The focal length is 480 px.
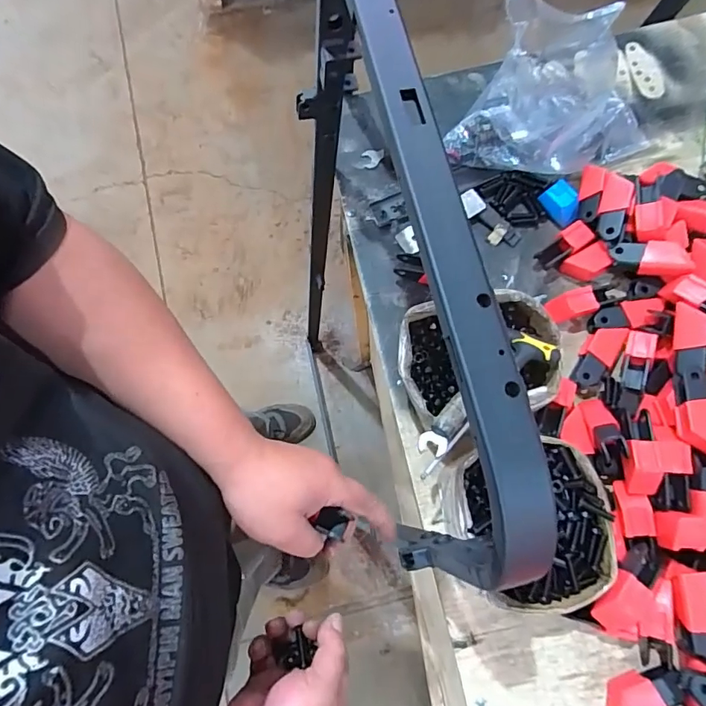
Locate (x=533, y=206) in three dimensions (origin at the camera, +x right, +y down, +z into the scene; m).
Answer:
(0.235, -0.191, 0.626)

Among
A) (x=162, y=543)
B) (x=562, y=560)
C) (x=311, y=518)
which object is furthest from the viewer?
(x=562, y=560)

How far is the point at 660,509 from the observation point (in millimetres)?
506

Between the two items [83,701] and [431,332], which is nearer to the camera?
[83,701]

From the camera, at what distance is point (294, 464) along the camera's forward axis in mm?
391

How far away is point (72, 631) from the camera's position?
0.683ft

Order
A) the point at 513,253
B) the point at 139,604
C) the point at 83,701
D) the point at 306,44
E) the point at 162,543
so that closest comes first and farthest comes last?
the point at 83,701
the point at 139,604
the point at 162,543
the point at 513,253
the point at 306,44

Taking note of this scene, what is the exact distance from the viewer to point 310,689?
0.36 m

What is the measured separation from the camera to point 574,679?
1.660 ft

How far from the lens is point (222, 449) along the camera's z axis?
367mm

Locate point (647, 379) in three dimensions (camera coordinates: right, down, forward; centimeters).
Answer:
(33.8, 3.0, 55.6)

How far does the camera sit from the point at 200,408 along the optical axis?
364 millimetres

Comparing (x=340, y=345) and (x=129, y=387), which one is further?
(x=340, y=345)

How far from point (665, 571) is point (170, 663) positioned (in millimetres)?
485

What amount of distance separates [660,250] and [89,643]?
2.105 feet

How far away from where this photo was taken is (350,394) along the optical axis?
1355 mm

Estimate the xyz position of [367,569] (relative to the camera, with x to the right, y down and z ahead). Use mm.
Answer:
(38, 560, 1252)

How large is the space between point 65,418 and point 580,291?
21.27 inches

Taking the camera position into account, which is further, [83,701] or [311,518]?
[311,518]

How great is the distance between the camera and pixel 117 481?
10.75 inches

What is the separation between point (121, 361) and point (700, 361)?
0.55 meters

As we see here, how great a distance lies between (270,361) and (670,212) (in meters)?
1.03

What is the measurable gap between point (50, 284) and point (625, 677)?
0.64m
